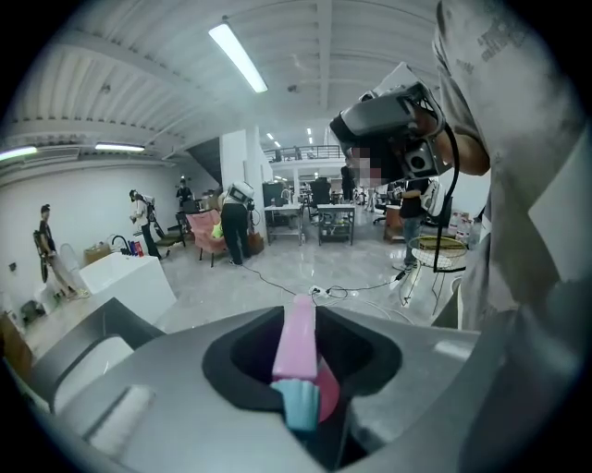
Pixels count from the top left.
Am I right that pixel (171, 186) is closer to the camera than pixel (207, 226), or not? Yes or no? no
Am I right that pixel (301, 235) is closer to the camera than pixel (295, 264), or not? Yes or no? no
Am I right that pixel (275, 261) is closer to the camera than pixel (217, 150), or not? Yes or no? yes
I want to know how far pixel (356, 260) is from the camera. No need to be exact. 2.1 m
